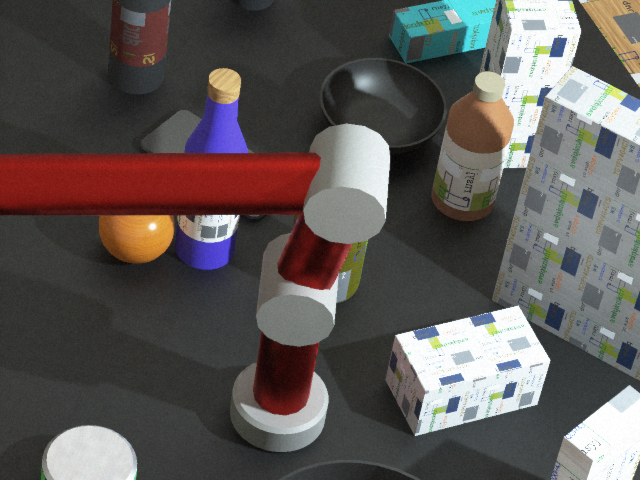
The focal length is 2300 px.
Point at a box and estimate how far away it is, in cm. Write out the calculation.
Position in the image: (466, 370)
Endpoints: (390, 389), (543, 350)
Span in the image = sqrt((543 - 390)^2 + (389 - 350)^2) = 158 px
True span ≈ 15.0 cm
Distance = focal length * true span / span in the image = 2300 * 15.0 / 158 = 218.4 cm
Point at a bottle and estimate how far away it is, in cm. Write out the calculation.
Position in the image: (473, 151)
Endpoints: (443, 138), (506, 153)
Span in the image = sqrt((506 - 443)^2 + (153 - 138)^2) = 65 px
True span ≈ 6.5 cm
Distance = focal length * true span / span in the image = 2300 * 6.5 / 65 = 230.0 cm
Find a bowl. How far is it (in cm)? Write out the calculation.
Position in the image: (385, 101)
Endpoints: (328, 76), (439, 128)
Span in the image = sqrt((439 - 328)^2 + (128 - 76)^2) = 123 px
True span ≈ 13.1 cm
Distance = focal length * true span / span in the image = 2300 * 13.1 / 123 = 245.0 cm
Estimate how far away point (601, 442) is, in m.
1.968
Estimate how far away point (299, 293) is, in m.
1.981
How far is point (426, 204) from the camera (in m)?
2.372
